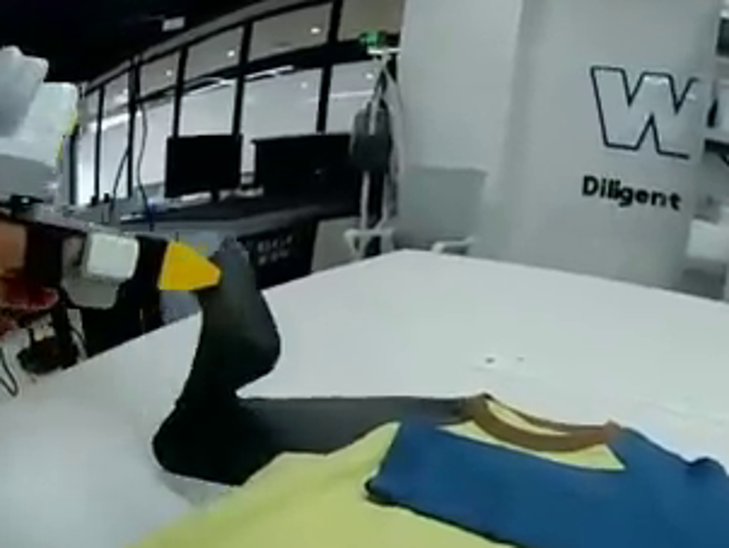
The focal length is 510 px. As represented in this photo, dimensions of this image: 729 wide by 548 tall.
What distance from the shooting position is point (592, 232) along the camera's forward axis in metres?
2.510

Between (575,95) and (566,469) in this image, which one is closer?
(566,469)

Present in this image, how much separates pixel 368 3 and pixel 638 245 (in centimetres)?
267.7

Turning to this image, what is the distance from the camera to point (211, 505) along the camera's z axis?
1.044 feet

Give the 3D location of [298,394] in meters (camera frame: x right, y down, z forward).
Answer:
(-0.069, 0.116, 0.498)

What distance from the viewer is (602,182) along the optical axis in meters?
2.458

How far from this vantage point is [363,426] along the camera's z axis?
42.7 cm

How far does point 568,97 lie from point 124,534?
2.761 meters

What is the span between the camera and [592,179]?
248.0 cm

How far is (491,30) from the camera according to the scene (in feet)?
7.974

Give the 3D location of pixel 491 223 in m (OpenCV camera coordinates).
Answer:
(0.628, -0.264, 2.530)

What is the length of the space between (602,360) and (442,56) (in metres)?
2.398

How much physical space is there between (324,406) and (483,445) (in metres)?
0.163

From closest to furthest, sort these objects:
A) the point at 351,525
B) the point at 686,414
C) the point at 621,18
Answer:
the point at 351,525
the point at 686,414
the point at 621,18

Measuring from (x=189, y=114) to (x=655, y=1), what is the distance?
13.287 ft

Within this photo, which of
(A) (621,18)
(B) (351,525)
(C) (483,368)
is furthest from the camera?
(A) (621,18)

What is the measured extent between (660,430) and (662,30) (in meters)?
2.620

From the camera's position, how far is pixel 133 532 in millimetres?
298

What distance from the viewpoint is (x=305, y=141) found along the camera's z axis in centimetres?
348.1

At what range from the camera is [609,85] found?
2372mm

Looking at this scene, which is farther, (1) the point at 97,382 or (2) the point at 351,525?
(1) the point at 97,382

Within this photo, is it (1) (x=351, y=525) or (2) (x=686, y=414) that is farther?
(2) (x=686, y=414)

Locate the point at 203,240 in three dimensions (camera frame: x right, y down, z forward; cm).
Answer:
(-74.2, -18.0, 226.3)
